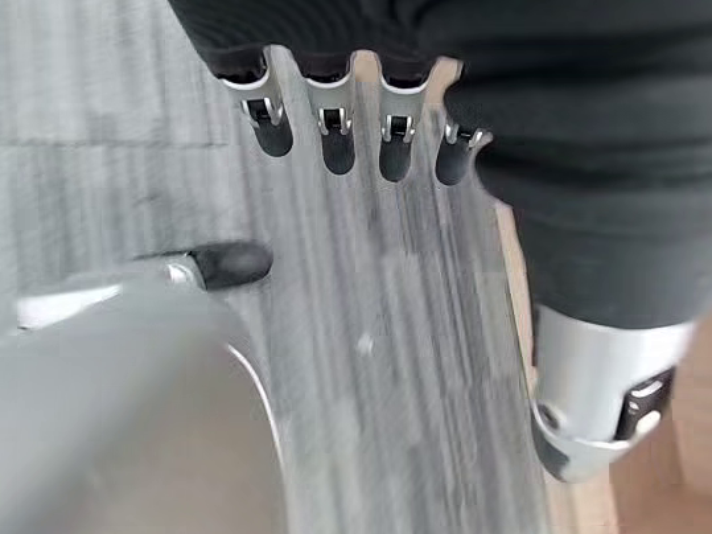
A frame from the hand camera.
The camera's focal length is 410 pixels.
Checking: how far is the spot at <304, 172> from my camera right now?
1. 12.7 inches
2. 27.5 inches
2
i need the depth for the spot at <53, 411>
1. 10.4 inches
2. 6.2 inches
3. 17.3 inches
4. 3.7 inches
2
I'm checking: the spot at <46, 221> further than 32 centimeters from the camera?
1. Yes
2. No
1
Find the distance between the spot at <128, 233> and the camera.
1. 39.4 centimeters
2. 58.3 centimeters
2
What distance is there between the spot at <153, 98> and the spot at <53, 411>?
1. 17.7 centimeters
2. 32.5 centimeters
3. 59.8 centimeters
3
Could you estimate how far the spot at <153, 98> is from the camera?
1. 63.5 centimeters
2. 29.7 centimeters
1
